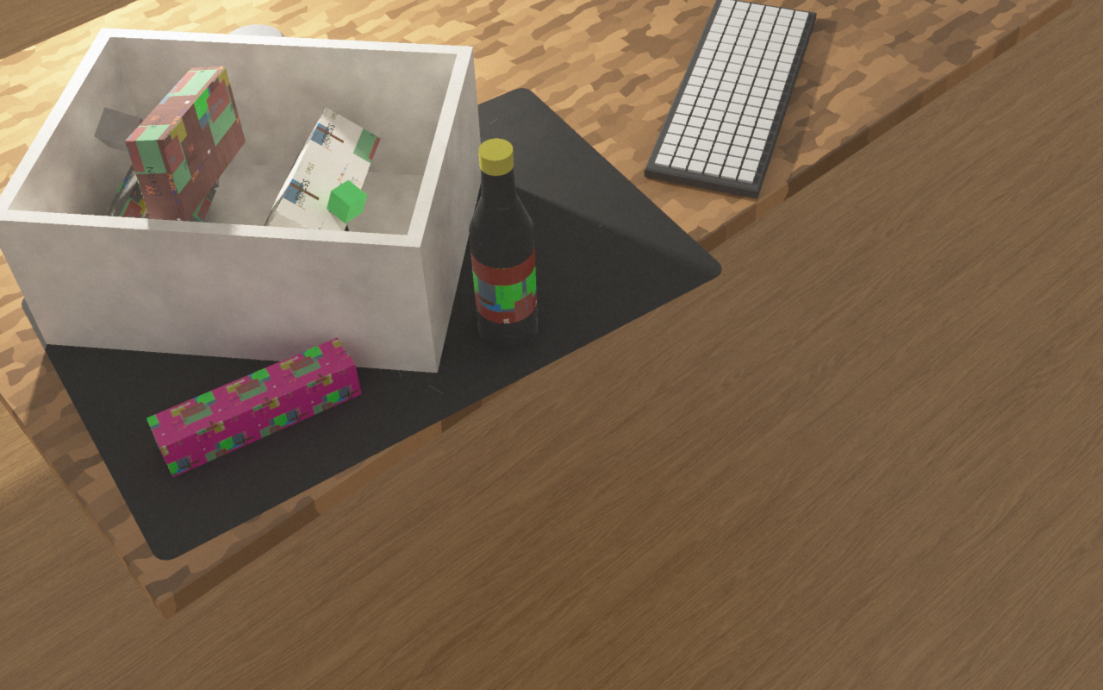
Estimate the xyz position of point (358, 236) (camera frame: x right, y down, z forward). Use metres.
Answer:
(-0.171, -0.096, 1.107)

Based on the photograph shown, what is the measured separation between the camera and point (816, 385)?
7.480 ft

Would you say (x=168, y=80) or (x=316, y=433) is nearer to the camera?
(x=316, y=433)

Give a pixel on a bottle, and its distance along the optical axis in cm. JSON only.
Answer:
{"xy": [502, 254], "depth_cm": 114.2}

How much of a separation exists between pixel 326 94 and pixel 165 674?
1.03 metres

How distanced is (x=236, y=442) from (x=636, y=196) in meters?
0.52

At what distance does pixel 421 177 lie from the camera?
1414 millimetres

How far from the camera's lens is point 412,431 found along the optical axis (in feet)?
3.86

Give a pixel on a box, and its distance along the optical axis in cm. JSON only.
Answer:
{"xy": [186, 143], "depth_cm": 115.2}

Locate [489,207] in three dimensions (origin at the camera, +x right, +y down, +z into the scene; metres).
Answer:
(-0.056, -0.123, 1.120)

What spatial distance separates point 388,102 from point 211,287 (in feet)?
1.01

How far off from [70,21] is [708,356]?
6.152ft

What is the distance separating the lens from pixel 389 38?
63.03 inches

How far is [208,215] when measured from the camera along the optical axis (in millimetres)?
1379

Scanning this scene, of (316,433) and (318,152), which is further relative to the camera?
(318,152)

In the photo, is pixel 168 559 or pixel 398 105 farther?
pixel 398 105

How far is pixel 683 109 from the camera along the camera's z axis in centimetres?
146.4

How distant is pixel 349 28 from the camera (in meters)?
1.62

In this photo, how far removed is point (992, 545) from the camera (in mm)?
2046
